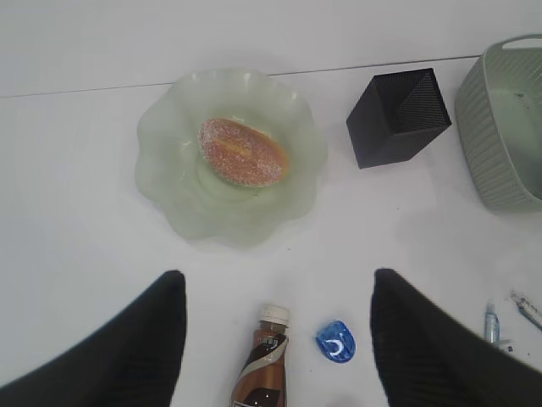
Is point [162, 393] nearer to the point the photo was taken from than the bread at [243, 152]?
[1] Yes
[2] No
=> [1]
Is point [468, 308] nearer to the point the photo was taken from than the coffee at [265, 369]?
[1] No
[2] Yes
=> [1]
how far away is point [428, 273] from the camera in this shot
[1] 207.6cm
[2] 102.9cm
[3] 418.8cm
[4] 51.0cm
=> [4]
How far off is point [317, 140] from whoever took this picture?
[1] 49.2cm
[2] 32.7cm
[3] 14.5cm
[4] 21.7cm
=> [1]
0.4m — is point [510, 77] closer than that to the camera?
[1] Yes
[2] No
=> [2]
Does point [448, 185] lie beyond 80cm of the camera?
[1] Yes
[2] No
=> [2]
